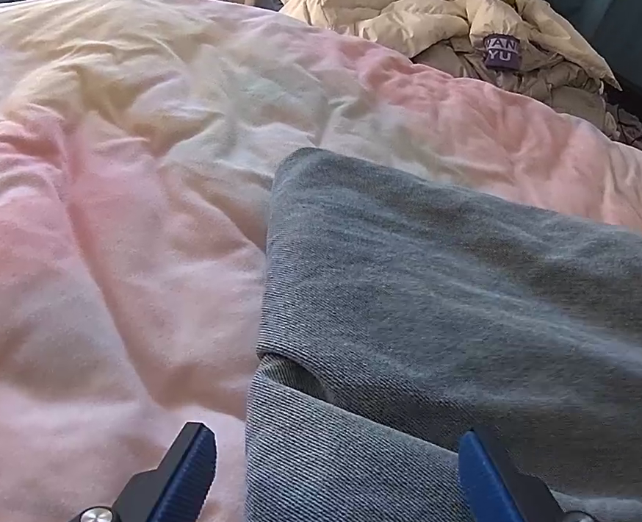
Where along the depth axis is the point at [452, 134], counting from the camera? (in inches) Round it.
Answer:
15 in.
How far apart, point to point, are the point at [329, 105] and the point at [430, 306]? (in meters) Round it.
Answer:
roughly 0.23 m
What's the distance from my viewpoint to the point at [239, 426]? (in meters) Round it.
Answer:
Around 0.17 m.
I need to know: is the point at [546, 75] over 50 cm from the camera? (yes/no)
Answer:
yes
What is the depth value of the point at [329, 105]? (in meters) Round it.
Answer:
It's 0.35 m away.
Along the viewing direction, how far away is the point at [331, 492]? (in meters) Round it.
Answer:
0.10 m, roughly.
